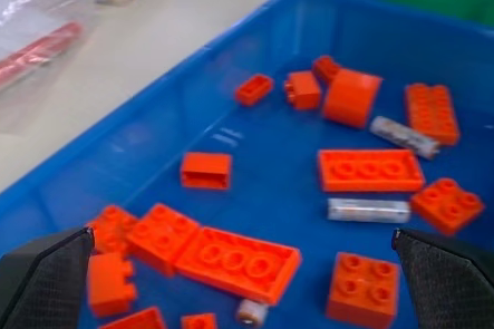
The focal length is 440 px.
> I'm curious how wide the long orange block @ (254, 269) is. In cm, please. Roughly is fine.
around 3 centimeters
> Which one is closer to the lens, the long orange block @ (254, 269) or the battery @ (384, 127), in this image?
the long orange block
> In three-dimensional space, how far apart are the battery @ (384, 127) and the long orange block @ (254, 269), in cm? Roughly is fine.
around 15 centimeters
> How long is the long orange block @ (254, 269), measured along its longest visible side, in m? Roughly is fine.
around 0.06 meters
